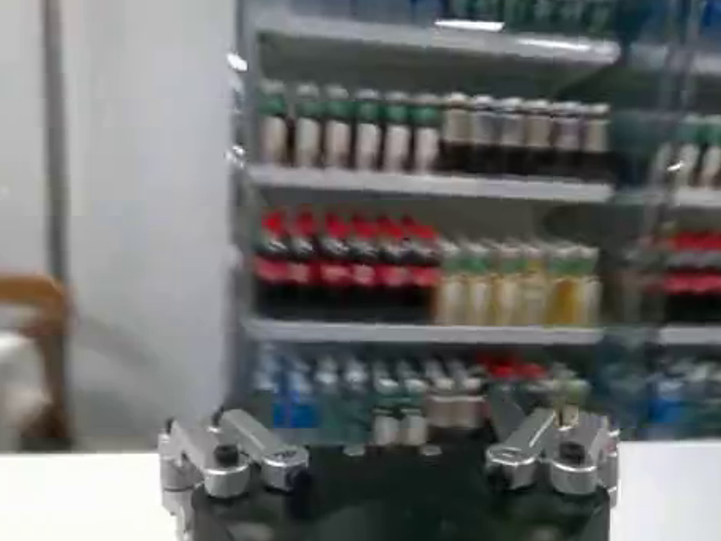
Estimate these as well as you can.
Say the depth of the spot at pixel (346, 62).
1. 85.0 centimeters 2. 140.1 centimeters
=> 2. 140.1 centimeters
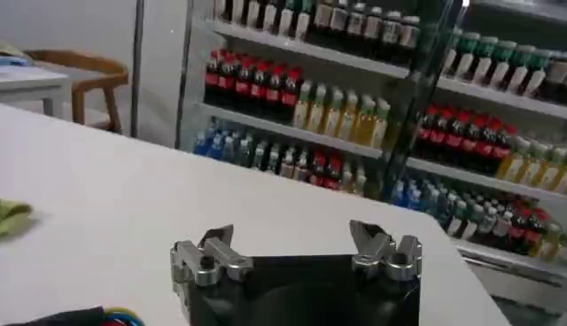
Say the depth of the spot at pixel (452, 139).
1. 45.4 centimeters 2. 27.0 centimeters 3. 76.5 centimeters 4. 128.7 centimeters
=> 4. 128.7 centimeters
